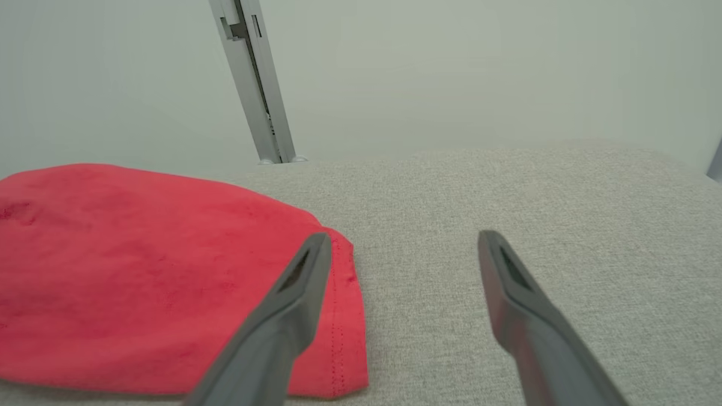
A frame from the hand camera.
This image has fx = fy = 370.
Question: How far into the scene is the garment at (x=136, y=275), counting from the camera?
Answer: That's 0.239m.

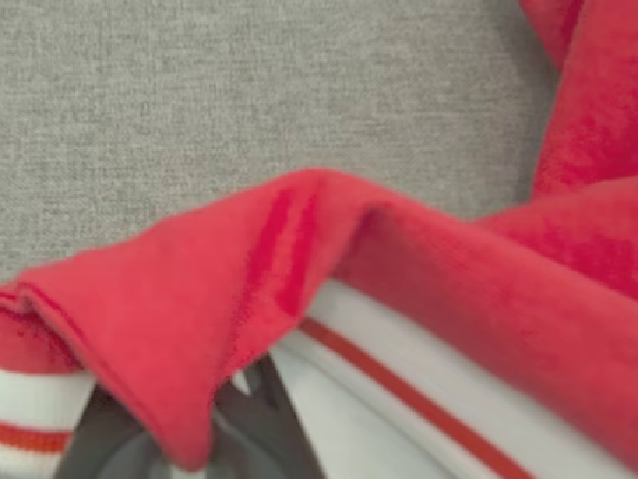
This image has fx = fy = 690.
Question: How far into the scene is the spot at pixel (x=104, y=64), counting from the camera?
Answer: That's 0.171m.

